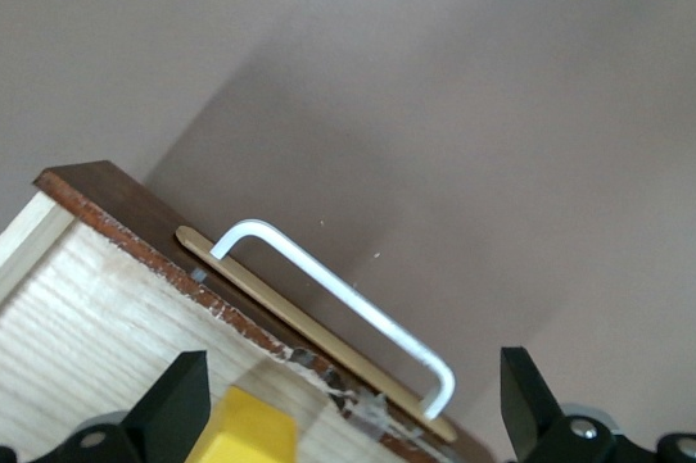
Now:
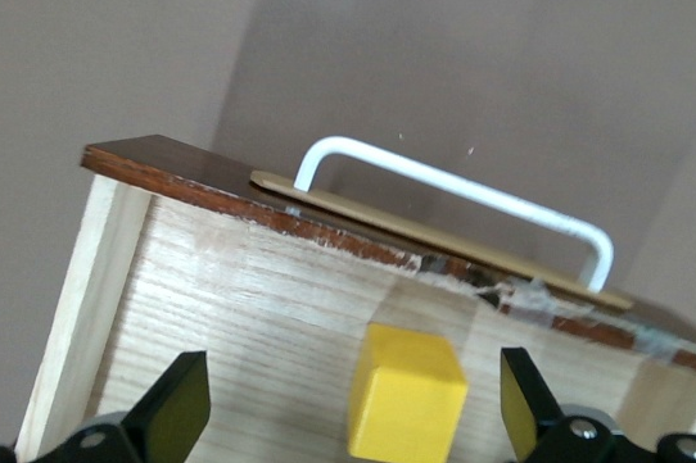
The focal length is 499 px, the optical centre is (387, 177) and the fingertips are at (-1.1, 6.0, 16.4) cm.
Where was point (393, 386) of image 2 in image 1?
[230, 452]
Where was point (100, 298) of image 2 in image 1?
out of view
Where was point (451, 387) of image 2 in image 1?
out of view
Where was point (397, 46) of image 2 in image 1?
[345, 146]
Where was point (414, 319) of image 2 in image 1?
[271, 394]
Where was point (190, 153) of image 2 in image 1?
[131, 190]
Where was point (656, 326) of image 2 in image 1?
out of view
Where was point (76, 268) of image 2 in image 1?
out of view
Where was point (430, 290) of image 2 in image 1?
[294, 374]
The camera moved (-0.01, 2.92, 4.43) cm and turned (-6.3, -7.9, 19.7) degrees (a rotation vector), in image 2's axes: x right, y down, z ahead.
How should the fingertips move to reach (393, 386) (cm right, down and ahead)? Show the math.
In image 1: (230, 452)
Lens distortion: small, but the shift is too small to rely on once the turn is undone
Depth ≈ 23.6 cm
Right of the camera = (x - centre x) * depth / focal length = (393 - 387) * 23.6 / 499 = 0.3 cm
Down from the camera = (y - centre y) * depth / focal length = (386 - 177) * 23.6 / 499 = 9.9 cm
From the fingertips = (right, down, depth) - fingertips = (0.3, 9.9, 23.6) - (-1.1, 6.0, 16.4) = (1.4, 3.9, 7.2) cm
If I closed now, would that point be between the fingertips? no
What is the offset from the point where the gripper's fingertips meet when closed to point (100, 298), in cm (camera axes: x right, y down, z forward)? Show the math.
In image 1: out of view, so can't triangulate
Depth ≈ 23.5 cm
Right of the camera ≈ -13.7 cm
Down from the camera ≈ 5.8 cm
From the fingertips = (right, down, depth) - fingertips = (-13.7, 5.8, 23.5) - (-1.1, 6.0, 16.4) = (-12.6, -0.2, 7.1) cm
If I closed now, would that point be between the fingertips? no
